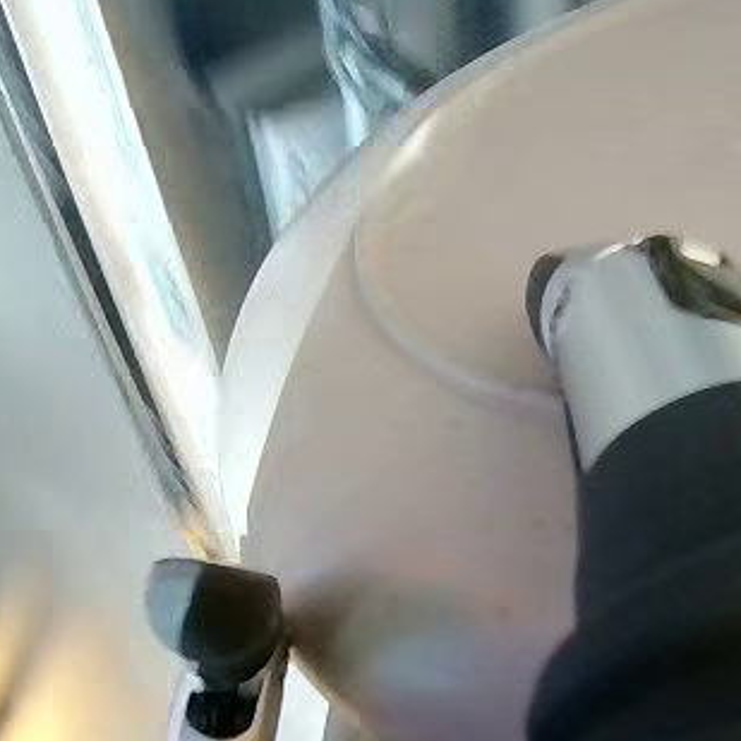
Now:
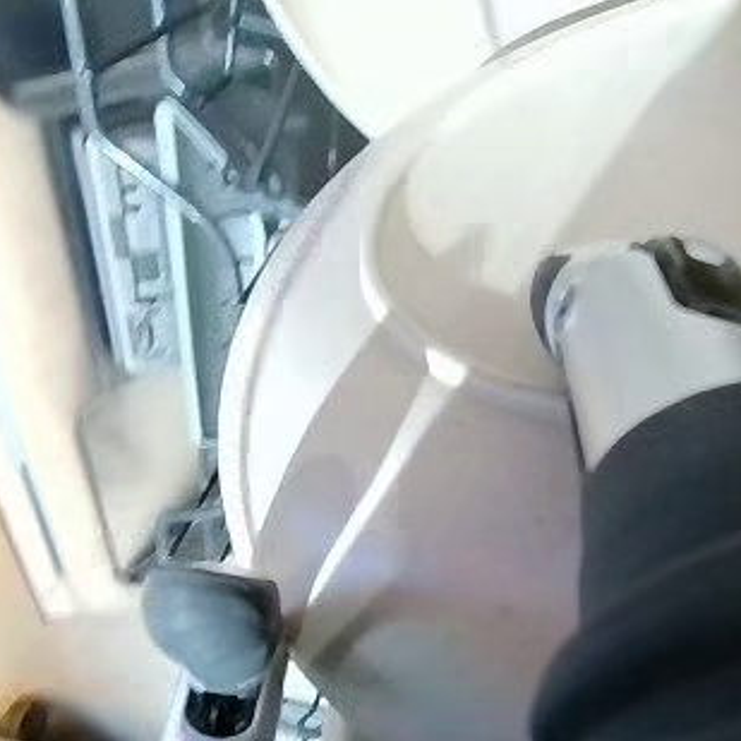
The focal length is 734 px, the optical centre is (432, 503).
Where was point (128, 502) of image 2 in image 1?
hidden
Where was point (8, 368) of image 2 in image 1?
[225, 392]
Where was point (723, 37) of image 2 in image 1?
out of view
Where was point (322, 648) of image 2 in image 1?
on the gripper
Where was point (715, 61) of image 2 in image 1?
out of view
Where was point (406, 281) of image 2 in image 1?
out of view
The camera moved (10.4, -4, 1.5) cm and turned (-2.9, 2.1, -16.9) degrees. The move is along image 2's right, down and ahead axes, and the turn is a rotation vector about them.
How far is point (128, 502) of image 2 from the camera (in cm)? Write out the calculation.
Same point in image 1: hidden, so can't triangulate
Depth ≈ 45.2 cm
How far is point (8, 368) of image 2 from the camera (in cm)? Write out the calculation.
Same point in image 1: (225, 392)
Lens distortion: small
With the camera's turn undone = (225, 392) rotated by (2.9, -2.1, 16.9) degrees = (241, 292)
Parallax in x = 241 − 8 = 233 px
Pixels from centre = 241 − 432 = -191 px
Depth = (focal length × move right − pixels from centre × move ahead) ÷ parallax = (734 × 10.4 − (-191) × 1.5) ÷ 233 = (7633.6 − (-286.5)) ÷ 233 = 7920.1 ÷ 233 = 34.0 cm
